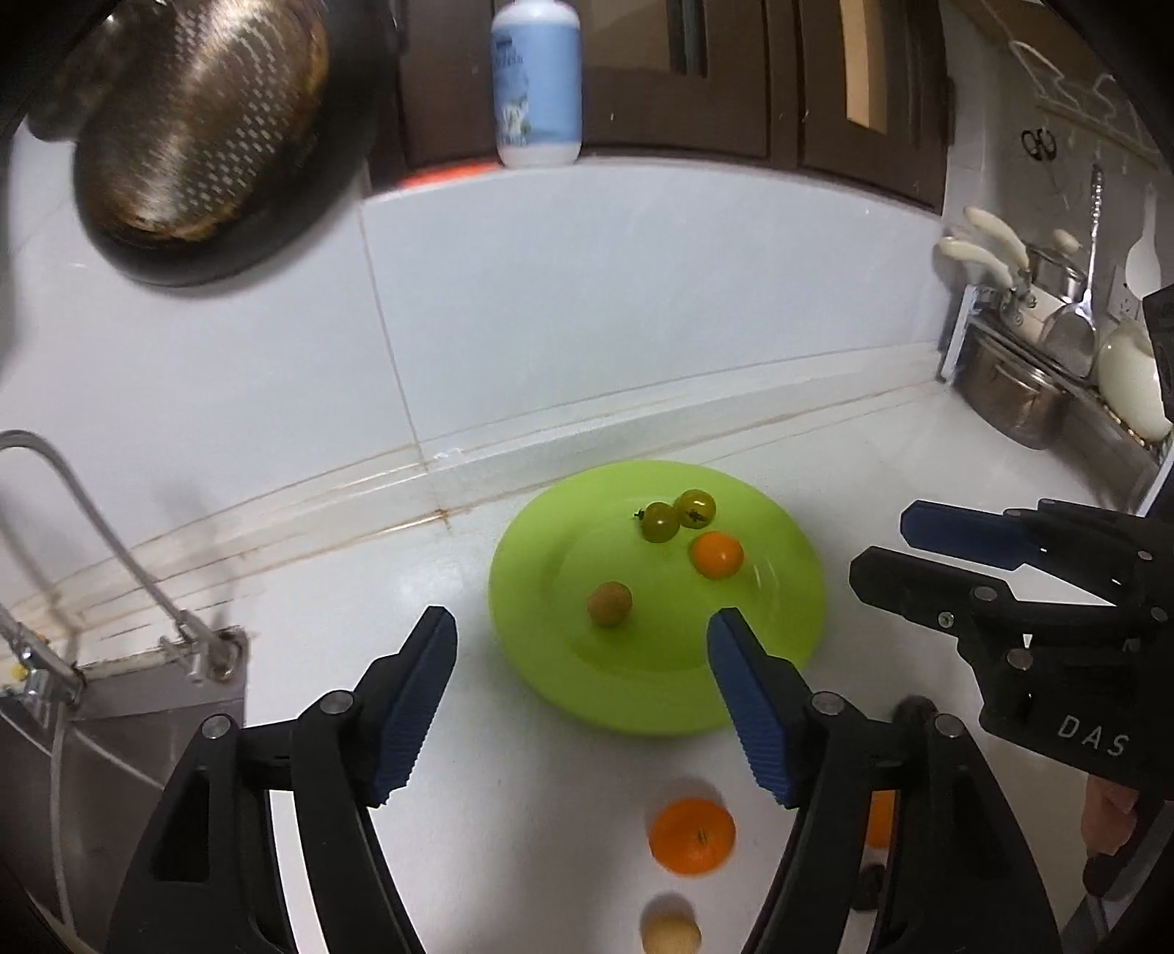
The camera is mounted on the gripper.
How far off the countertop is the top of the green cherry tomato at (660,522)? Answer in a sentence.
The top of the green cherry tomato at (660,522) is 2.8 centimetres above the countertop.
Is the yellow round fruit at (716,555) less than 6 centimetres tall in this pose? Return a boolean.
True
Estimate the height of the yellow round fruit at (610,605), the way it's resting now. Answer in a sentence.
In this pose, the height of the yellow round fruit at (610,605) is 2.7 centimetres.
